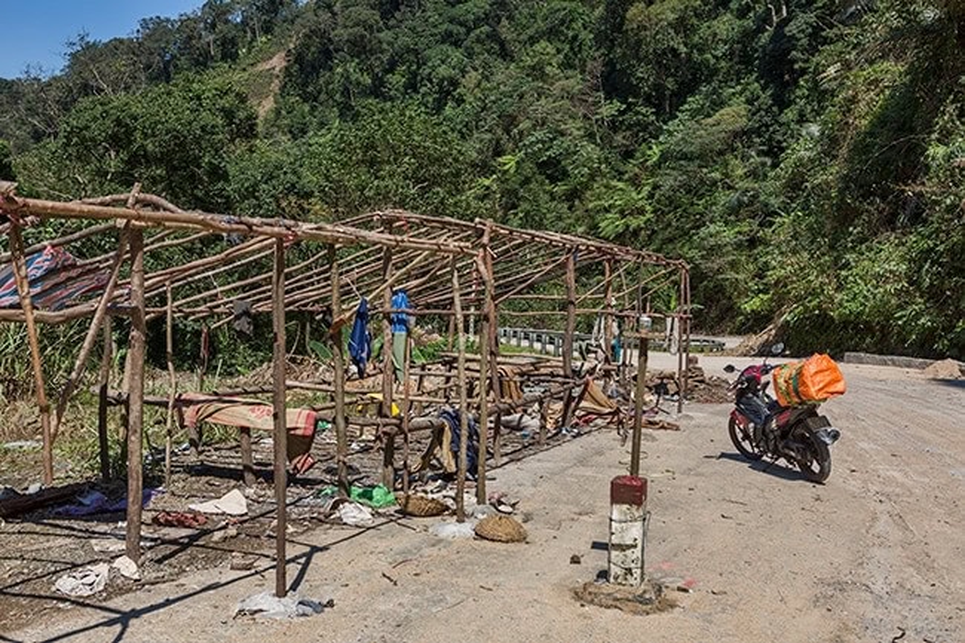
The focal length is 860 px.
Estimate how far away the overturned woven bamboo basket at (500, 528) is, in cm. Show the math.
Edges: (473, 528), (528, 536)
Actual size ≈ 41.6 cm
Apparent size = sqrt((528 - 473)^2 + (536 - 528)^2) = 56 px
Depth = focal length * actual size / apparent size = 860 * 41.6 / 56 = 638.9 cm
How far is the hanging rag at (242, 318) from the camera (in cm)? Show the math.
Edges: (246, 300), (245, 335)
Actual size ≈ 34.2 cm
Apparent size = sqrt((246 - 245)^2 + (335 - 300)^2) = 35 px
Depth = focal length * actual size / apparent size = 860 * 34.2 / 35 = 840.3 cm
